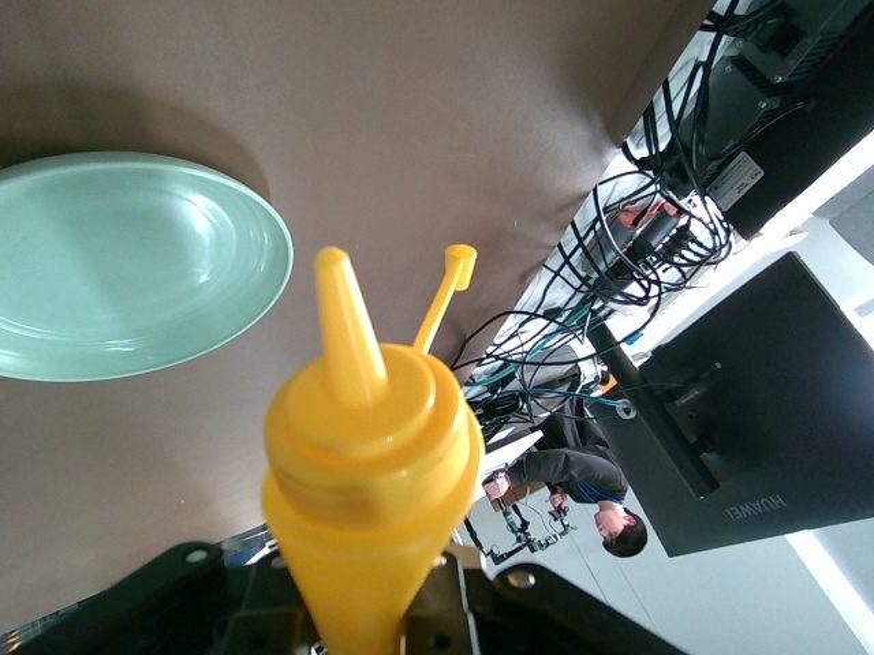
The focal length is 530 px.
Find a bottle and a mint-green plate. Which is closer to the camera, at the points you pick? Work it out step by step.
Bottle: pixel (369, 506), depth: about 8.9 cm
Mint-green plate: pixel (123, 266), depth: about 32.3 cm
Compare the depths: 8.9 < 32.3
Closer: bottle
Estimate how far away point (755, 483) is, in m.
0.692
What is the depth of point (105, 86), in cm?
23.5
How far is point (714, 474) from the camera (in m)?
0.737
